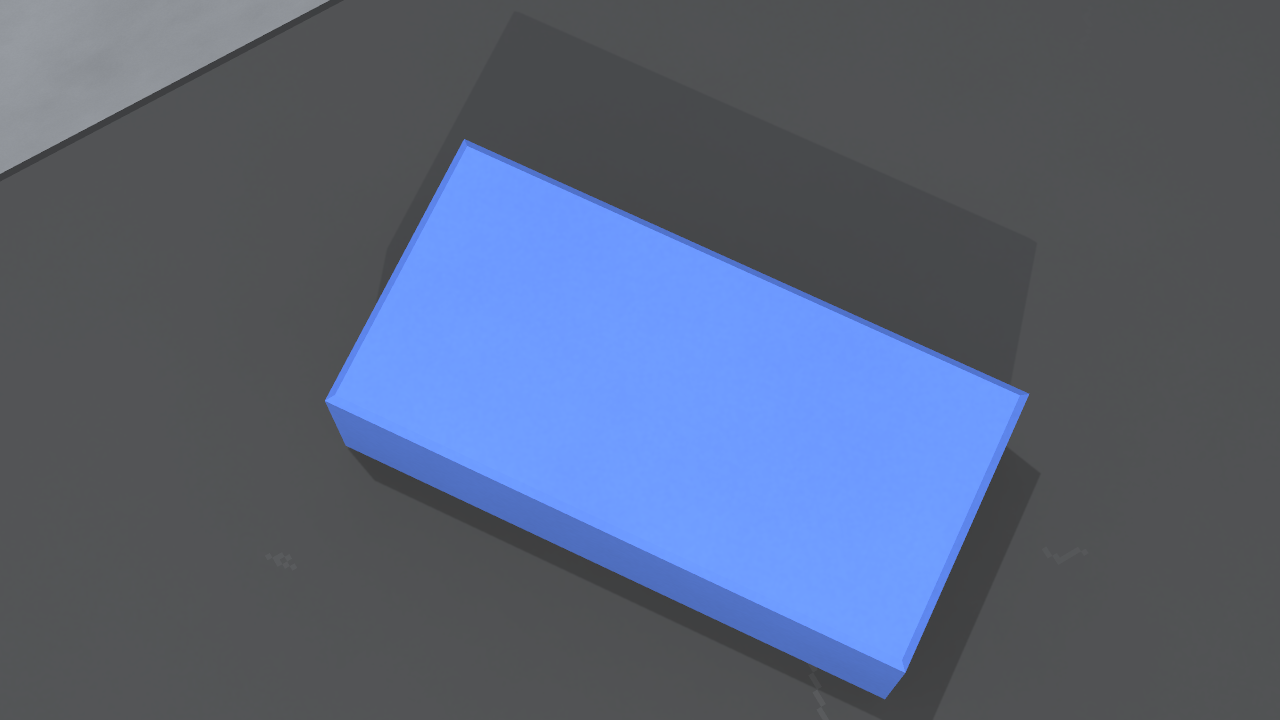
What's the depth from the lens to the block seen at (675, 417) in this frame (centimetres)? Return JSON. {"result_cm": 29.6}
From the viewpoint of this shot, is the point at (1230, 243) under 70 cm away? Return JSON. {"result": true}
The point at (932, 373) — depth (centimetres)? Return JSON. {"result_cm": 29.8}
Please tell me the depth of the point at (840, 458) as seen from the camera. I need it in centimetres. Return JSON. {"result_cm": 29.5}
